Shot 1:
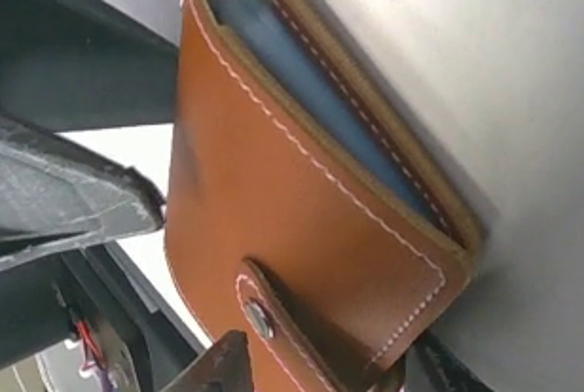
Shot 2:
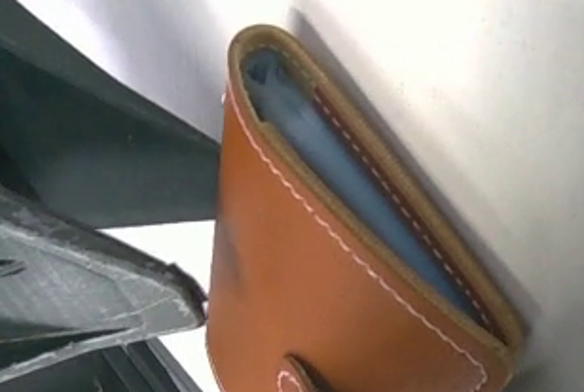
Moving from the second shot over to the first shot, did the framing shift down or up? Down.
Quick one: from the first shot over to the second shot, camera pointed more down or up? Up.
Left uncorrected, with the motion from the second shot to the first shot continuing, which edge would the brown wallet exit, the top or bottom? Top.
